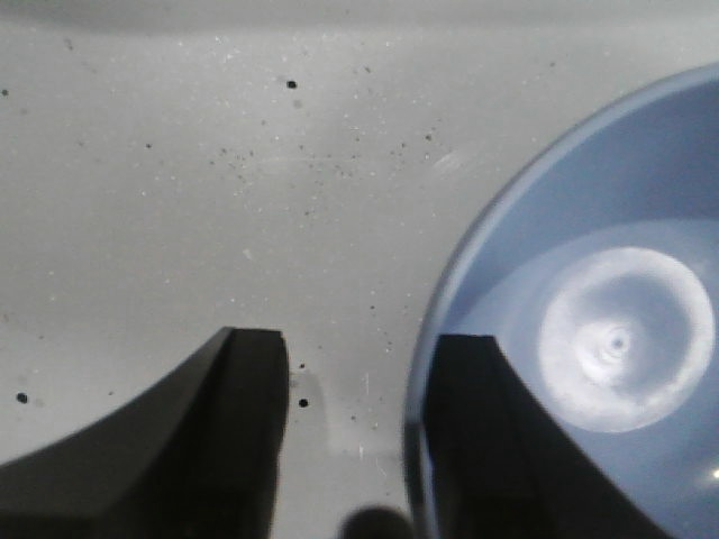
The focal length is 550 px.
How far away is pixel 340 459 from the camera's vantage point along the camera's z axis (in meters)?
0.16

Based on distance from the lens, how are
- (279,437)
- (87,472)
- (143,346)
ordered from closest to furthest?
(87,472)
(279,437)
(143,346)

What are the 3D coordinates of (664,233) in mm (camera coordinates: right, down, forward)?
(84, -3, 153)

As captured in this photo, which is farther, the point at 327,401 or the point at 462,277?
the point at 327,401

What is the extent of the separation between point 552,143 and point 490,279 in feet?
0.14

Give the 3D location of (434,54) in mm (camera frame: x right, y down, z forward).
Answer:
(20, -51, 149)

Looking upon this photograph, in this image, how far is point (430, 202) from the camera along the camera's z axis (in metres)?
0.15

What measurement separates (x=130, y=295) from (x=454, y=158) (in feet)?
0.32

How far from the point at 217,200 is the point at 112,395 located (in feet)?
0.20

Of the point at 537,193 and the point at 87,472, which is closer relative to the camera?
the point at 87,472

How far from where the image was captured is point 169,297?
0.15 metres

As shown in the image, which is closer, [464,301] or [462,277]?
[462,277]

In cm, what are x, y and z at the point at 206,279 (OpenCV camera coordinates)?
(-4.3, 1.0, 15.3)

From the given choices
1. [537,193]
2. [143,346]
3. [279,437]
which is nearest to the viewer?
[279,437]

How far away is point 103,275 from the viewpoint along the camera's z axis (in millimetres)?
152

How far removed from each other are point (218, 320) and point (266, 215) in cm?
3.3

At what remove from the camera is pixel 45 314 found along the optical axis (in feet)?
0.50

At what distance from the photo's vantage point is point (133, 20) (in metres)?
0.14

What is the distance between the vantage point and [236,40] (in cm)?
14.7

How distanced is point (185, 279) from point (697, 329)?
14.5 cm

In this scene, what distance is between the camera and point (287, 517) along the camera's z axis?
0.16 m

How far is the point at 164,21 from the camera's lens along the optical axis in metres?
0.15
